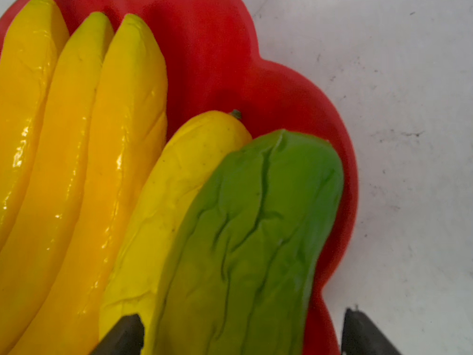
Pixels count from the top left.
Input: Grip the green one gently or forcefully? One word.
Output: Gently
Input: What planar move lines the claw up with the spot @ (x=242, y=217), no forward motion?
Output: right 0.2cm and up 3.0cm
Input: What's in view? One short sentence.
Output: Bananas and two other fruit- or vegetable-like items, one yellow and one green, sit in a red scalloped dish on a pale surface, with dark gripper tips below.
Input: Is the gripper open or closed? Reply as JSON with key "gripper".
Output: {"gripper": "open"}
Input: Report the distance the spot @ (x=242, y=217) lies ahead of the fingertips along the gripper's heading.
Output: 1.1cm
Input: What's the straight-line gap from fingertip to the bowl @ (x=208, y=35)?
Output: 12.0cm
